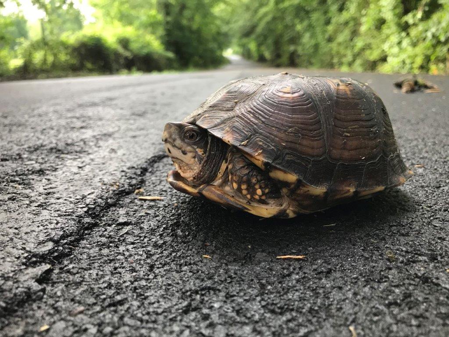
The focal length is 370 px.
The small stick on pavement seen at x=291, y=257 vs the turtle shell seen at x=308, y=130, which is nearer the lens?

small stick on pavement

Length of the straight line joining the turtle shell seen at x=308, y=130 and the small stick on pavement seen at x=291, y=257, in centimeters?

7.3

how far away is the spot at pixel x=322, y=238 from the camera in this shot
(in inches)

7.8

